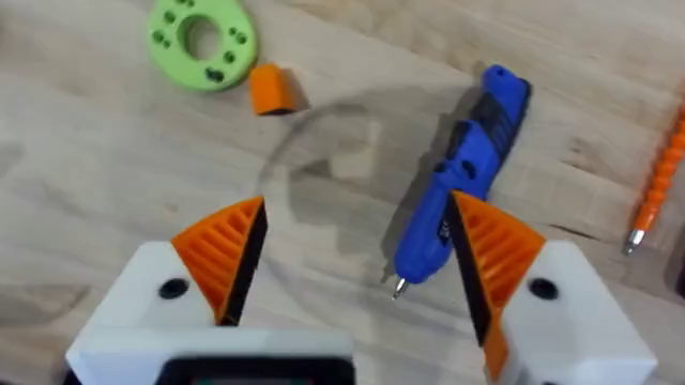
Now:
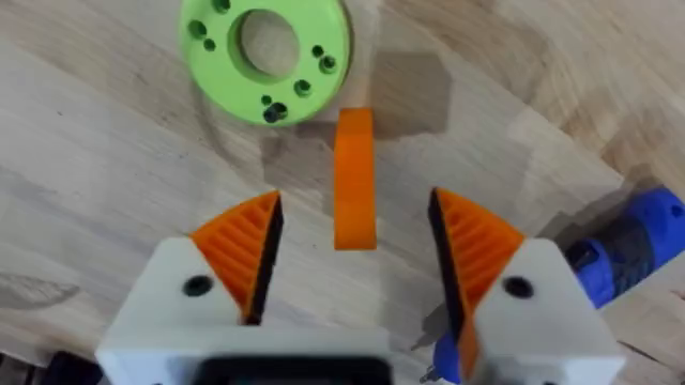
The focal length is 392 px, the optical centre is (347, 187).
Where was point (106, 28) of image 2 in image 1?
[103, 58]
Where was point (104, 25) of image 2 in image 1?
[102, 56]
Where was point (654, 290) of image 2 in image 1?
[546, 163]
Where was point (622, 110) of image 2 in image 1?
[443, 29]
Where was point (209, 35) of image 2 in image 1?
[165, 38]
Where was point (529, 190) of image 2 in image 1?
[410, 102]
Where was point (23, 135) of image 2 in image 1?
[49, 150]
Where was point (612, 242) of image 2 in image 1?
[473, 111]
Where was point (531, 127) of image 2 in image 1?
[390, 55]
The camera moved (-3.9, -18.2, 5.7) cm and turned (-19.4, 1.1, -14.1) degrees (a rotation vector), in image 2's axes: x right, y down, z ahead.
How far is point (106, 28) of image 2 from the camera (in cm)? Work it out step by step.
Match in image 1: (103, 58)
Lens distortion: small
With the camera's turn undone = (103, 58) rotated by (19.4, -1.1, 14.1) degrees = (101, -195)
Shift in y = -195 - 28 = -223 px
Pixels from centre = -195 - 187 = -382 px
Depth = (focal length * move down - pixels from centre * move ahead) / shift = (392 * (-18.2) - (-382) * 5.7) / (-223) = (-7134.4 - (-2177.4)) / (-223) = -4957 / (-223) = 22.2 cm
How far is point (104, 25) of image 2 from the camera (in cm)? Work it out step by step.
Match in image 1: (102, 56)
Lens distortion: small
With the camera's turn undone = (102, 56) rotated by (19.4, -1.1, 14.1) degrees = (100, -199)
Shift in y = -199 - 25 = -224 px
Pixels from centre = -199 - 187 = -386 px
Depth = (focal length * move down - pixels from centre * move ahead) / shift = (392 * (-18.2) - (-386) * 5.7) / (-224) = (-7134.4 - (-2200.2)) / (-224) = -4934.2 / (-224) = 22.0 cm
